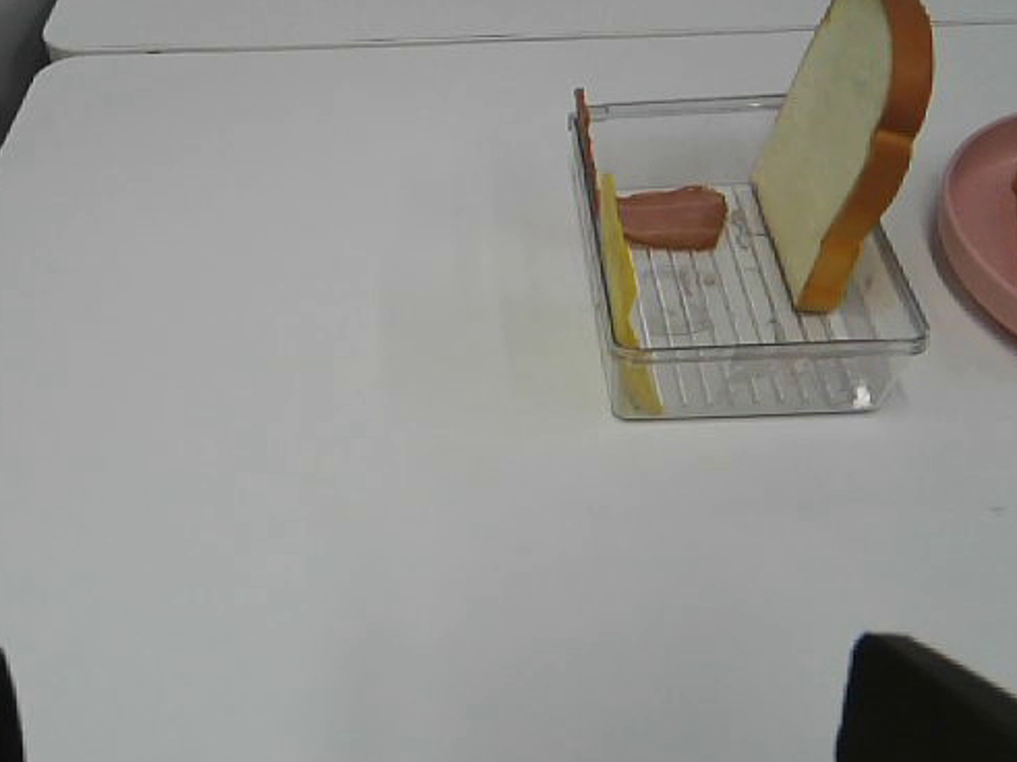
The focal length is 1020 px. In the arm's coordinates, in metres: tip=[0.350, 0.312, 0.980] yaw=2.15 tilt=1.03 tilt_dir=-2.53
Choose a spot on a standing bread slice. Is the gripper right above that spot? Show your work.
Standing bread slice: pixel (837, 137)
Where the gripper would land: below the image
Offset right in the image ≈ 0.183 m
Offset up in the image ≈ 0.351 m
Image right, in the arm's axes = (cos(yaw), sin(yaw)) = (cos(2.15), sin(2.15)) = (-0.547, 0.837)
Image up, in the arm's axes = (-sin(yaw), cos(yaw)) = (-0.837, -0.547)
Move = offset right × image right + offset up × image up = 0.183 × (-0.547, 0.837) + 0.351 × (-0.837, -0.547) = (-0.394, -0.039) m
New position = tip + move = (0.350, 0.312) + (-0.394, -0.039) = (-0.044, 0.273) m
Distance to move = √((-0.394)² + (-0.039)²) = 0.396 m
Lined up (within 0.02 m)? 0.396 ≥ 0.02, so no
